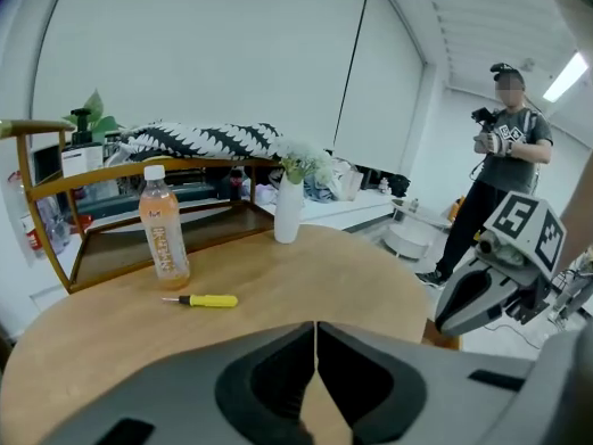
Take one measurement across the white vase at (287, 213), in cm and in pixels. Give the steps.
True span ≈ 17.2 cm
Edges: (284, 243), (291, 183)
Apparent span = √((291 − 284)² + (243 − 183)²) = 60 px
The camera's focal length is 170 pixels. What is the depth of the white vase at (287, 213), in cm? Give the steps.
Depth = focal length × true span / apparent span = 170 × 17.2 / 60 = 48.7 cm
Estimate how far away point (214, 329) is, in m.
0.235
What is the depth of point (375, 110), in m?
1.414
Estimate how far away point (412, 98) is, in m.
1.848
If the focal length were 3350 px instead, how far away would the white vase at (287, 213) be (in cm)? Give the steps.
Depth = focal length × true span / apparent span = 3350 × 17.2 / 60 = 960.3 cm
